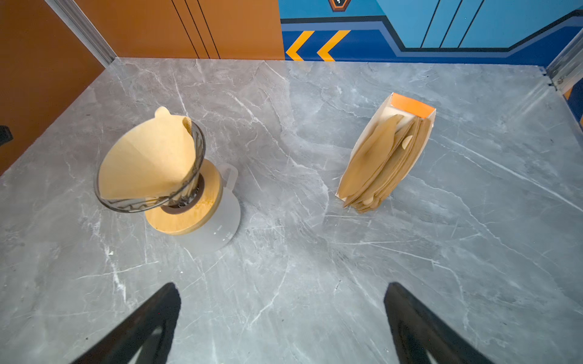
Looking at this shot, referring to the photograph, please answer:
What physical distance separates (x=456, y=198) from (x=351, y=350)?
249 mm

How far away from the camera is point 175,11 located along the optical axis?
53.3 cm

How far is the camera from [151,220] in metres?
0.24

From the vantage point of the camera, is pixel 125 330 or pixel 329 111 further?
pixel 329 111

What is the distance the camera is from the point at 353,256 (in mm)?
287

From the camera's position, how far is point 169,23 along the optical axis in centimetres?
56.0

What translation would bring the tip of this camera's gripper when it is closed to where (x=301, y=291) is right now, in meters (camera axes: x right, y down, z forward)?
(0.024, 0.095, 0.181)

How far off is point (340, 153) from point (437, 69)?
11.71 inches

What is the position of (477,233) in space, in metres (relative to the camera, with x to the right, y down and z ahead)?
(0.265, 0.073, 0.280)

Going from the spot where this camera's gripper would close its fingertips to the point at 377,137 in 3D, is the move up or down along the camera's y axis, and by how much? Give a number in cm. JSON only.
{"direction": "up", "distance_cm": 9.7}

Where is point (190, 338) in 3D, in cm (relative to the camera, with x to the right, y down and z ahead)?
(-12.3, 19.9, 26.7)

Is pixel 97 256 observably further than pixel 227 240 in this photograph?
Yes

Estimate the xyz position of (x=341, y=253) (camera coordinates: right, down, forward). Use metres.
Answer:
(0.080, 0.103, 0.291)

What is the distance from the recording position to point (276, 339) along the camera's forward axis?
25.4cm

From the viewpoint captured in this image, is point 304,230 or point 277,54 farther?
point 277,54

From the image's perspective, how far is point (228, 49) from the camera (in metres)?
0.58

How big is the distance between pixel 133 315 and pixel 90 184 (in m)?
0.49

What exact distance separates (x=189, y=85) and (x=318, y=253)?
0.51 metres

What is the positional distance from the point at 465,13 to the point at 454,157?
285 mm

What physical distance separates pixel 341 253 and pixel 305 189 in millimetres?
109

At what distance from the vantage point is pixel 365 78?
46.0 cm

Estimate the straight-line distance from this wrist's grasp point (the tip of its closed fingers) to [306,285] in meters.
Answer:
0.21

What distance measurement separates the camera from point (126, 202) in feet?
0.60

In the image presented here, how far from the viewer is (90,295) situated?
1.020 ft

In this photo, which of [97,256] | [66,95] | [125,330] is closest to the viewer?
[125,330]

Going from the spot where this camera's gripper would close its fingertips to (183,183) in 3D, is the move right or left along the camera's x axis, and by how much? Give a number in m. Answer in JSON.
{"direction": "left", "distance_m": 0.093}

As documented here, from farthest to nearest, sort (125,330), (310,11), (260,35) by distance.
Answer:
(260,35) > (310,11) > (125,330)
